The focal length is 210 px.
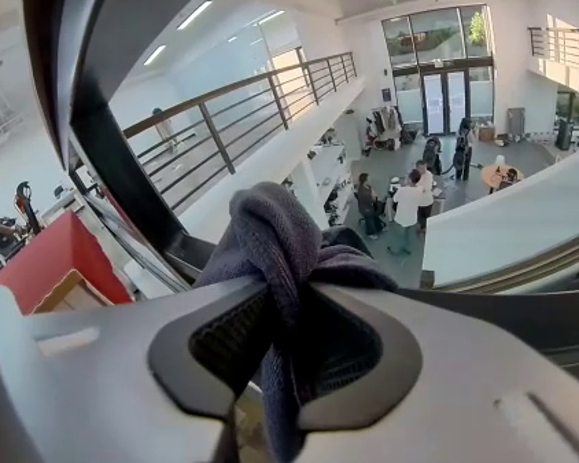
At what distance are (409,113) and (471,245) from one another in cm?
651.7

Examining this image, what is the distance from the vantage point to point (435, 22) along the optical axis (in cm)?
329.9

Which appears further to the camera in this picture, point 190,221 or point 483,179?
point 483,179

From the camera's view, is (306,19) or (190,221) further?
(306,19)

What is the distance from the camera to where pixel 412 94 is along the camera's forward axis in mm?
5311

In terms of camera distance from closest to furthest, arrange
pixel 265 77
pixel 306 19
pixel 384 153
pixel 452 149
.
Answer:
pixel 265 77, pixel 306 19, pixel 452 149, pixel 384 153

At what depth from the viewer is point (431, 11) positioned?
10.160 ft

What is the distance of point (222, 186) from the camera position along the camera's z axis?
1.923 meters

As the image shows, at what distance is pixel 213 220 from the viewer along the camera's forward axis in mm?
1632

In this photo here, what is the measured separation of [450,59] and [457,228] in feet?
21.924

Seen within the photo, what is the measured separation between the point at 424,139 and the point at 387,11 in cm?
452.2

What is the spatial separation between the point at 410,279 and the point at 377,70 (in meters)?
6.307

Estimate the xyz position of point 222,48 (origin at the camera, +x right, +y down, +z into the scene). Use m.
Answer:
(-1.804, -4.626, 3.886)

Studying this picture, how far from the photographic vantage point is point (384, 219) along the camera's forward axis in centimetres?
416.0

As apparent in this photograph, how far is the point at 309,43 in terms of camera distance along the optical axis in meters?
3.248

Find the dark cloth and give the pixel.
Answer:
(268, 232)

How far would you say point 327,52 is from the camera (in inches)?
152.74

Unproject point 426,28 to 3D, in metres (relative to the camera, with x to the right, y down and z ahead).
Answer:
(4.213, -5.797, 3.553)
